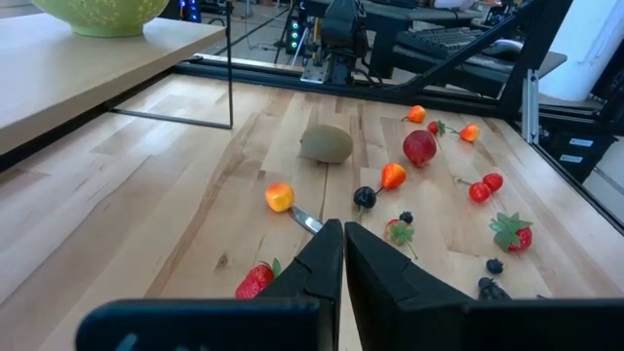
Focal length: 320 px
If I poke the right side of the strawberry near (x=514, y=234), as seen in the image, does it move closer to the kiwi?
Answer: yes
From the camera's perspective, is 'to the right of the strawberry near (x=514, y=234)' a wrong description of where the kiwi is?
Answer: yes
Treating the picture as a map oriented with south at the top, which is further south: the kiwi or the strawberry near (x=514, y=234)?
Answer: the kiwi
